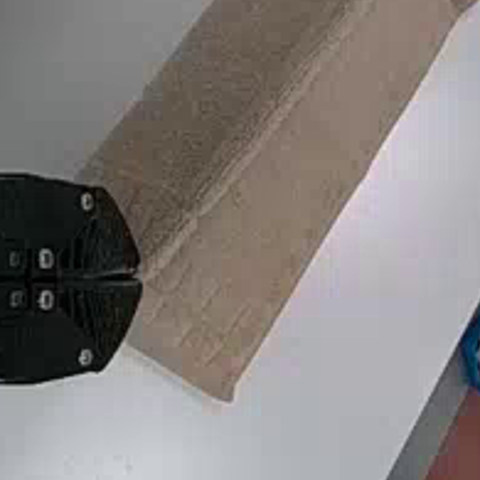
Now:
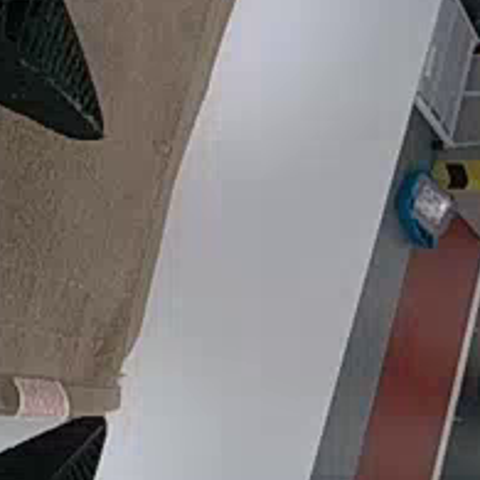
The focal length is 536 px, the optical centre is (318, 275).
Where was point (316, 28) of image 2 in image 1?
[453, 156]
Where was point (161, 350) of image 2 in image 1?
[281, 366]
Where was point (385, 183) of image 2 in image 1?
[478, 294]
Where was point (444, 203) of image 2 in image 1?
out of view
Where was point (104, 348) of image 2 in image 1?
[246, 346]
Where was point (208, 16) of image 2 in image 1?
[382, 127]
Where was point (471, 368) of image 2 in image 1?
out of view
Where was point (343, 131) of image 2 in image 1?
[455, 240]
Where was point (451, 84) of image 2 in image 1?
out of view
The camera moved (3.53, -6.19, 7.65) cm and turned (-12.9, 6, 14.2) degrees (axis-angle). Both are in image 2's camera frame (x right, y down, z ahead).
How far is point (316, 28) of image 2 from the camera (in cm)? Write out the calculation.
Match in image 1: (453, 156)
Lens distortion: small
Corrected for the turn = (453, 156) rotated by (12.9, -6, -14.2) degrees = (353, -1)
Parallax in x = 353 - 316 = 37 px
Pixels from centre = 353 - 318 = 35 px
Depth = (focal length * move right - pixels from centre * move ahead) / parallax = (536 * 3.53 - 35 * 7.65) / 37 = (1892.08 - 267.75) / 37 = 1624.33 / 37 = 43.9 cm
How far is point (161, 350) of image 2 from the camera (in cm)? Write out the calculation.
Match in image 1: (281, 366)
Lens distortion: small
Corrected for the turn = (281, 366) rotated by (12.9, -6, -14.2) degrees = (234, 259)
Parallax in y = 259 - 350 = -91 px
Pixels from centre = 259 - 275 = -16 px
Depth = (focal length * move down - pixels from centre * move ahead) / parallax = (536 * (-6.19) - (-16) * 7.65) / (-91) = (-3317.84 - (-122.4)) / (-91) = -3195.44 / (-91) = 35.1 cm
